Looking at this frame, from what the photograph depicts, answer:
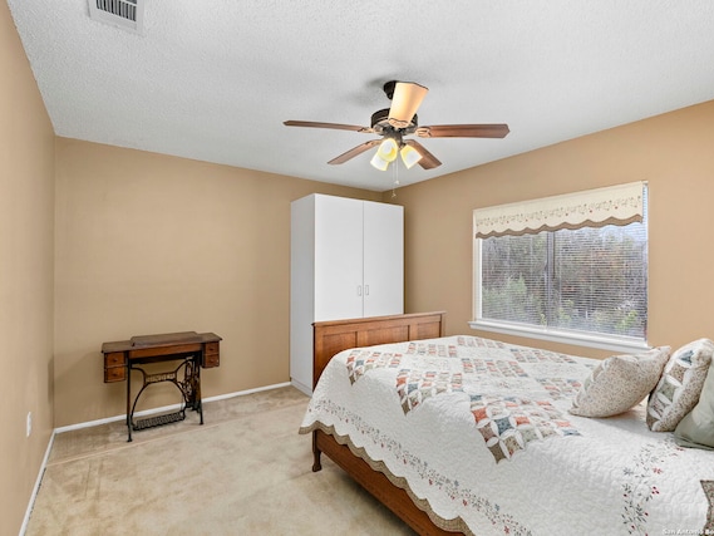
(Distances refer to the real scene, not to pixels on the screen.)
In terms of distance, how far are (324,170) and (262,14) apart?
8.42 ft

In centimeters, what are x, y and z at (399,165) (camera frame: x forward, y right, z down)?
(420, 47, -113)

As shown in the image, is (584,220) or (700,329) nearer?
(700,329)

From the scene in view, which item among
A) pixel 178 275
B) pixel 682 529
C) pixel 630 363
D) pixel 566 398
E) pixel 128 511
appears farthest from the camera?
pixel 178 275

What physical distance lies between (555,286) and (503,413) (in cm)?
234

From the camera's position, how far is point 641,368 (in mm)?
1469

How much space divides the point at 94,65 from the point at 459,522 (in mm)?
2952

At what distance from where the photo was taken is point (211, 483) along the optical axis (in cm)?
248

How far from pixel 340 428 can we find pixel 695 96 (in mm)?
3112

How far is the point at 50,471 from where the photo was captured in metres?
2.66

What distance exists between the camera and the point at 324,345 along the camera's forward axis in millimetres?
2761

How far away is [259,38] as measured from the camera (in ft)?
6.31

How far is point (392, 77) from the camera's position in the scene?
7.40 feet

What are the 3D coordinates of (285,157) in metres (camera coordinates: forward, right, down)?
(3.86, -0.71, -1.11)

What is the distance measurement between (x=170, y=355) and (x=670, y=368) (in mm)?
3519

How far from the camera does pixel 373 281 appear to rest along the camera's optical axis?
464cm

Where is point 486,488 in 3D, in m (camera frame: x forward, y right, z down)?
(1.46, 0.50, 0.85)

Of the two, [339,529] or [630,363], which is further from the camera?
[339,529]

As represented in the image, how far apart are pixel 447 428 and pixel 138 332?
3.18m

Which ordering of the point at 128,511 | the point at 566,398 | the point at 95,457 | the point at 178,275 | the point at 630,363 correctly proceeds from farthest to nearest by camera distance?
the point at 178,275
the point at 95,457
the point at 128,511
the point at 566,398
the point at 630,363

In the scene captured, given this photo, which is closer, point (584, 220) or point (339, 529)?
point (339, 529)

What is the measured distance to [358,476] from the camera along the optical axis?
220cm

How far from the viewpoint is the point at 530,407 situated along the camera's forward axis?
163cm
